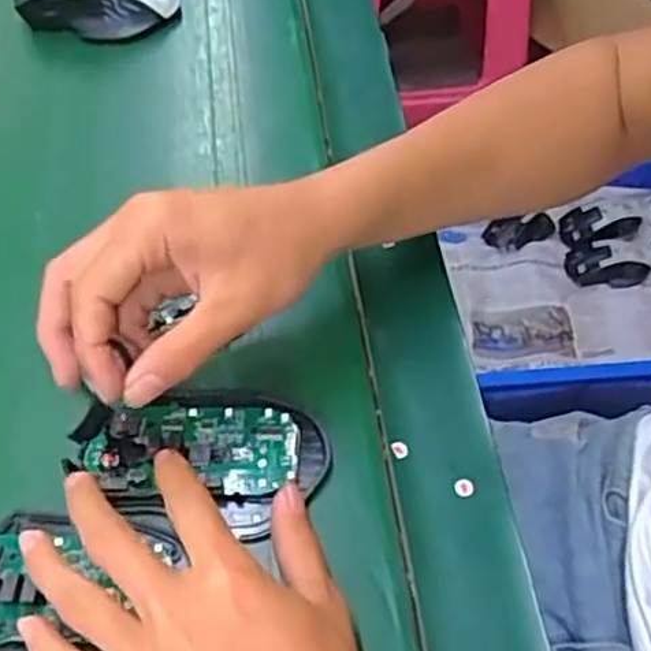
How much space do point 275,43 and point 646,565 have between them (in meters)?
0.414

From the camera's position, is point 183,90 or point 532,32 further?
point 532,32

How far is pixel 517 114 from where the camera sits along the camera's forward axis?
0.427 meters

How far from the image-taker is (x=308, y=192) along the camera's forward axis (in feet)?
1.193

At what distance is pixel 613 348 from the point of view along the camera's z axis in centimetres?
105.6

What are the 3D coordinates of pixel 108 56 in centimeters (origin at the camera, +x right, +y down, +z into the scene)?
(-15.2, -18.9, 58.9)

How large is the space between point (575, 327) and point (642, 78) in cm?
69.1

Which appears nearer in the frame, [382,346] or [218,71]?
[382,346]

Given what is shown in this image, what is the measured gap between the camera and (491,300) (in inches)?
44.03

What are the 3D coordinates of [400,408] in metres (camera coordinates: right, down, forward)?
(0.037, 0.041, 0.408)

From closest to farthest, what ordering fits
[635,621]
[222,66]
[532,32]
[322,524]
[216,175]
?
[322,524], [635,621], [216,175], [222,66], [532,32]

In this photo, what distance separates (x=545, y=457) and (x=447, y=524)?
0.656 feet

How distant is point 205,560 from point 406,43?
161.0cm

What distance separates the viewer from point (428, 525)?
36.2 cm

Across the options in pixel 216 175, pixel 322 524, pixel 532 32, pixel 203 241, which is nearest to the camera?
pixel 203 241

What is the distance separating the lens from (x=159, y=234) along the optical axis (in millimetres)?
341

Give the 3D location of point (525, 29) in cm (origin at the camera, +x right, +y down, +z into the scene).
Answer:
(32.5, -48.0, 135.5)

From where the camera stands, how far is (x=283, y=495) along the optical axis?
1.180 ft

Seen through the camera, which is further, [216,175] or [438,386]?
[216,175]

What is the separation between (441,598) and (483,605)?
0.017 meters

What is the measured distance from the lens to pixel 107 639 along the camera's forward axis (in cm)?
30.5

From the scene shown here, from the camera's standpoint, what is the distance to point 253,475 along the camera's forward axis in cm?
37.8

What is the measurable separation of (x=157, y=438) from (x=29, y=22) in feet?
1.216
